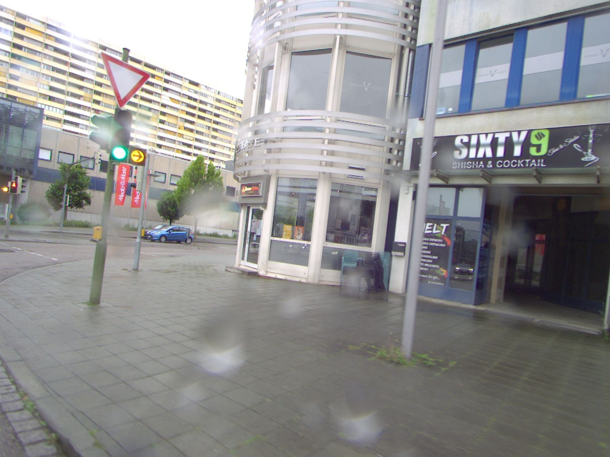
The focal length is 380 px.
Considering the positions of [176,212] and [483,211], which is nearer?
[483,211]

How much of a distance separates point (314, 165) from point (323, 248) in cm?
251

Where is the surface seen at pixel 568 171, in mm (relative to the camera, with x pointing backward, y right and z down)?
(-8573, 5984, -1240)

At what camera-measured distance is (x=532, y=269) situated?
15.9 meters

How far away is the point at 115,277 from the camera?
30.6 feet

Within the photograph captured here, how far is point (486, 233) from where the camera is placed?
33.0 ft

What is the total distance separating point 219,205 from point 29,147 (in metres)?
20.2

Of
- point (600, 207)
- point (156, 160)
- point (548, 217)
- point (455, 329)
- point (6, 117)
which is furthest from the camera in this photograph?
point (156, 160)

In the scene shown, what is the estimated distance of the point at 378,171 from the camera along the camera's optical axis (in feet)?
38.9

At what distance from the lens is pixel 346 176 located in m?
11.7

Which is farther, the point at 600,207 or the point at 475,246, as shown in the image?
the point at 600,207

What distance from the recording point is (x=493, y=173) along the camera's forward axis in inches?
373

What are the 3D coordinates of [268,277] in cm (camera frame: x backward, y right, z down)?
(-1213, -117, 152)

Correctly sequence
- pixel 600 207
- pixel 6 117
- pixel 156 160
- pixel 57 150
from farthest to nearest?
pixel 156 160, pixel 57 150, pixel 6 117, pixel 600 207

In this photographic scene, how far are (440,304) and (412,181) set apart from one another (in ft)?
11.3

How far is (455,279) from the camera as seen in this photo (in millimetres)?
10122

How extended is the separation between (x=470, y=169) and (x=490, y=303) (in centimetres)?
421

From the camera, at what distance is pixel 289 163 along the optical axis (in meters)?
12.2

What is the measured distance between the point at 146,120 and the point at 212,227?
56.9m

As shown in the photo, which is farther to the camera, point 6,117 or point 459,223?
point 6,117

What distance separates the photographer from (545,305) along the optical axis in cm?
1229

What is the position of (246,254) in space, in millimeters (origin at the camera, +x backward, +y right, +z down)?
(-13374, -2082, 893)

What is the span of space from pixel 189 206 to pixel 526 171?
39043 millimetres
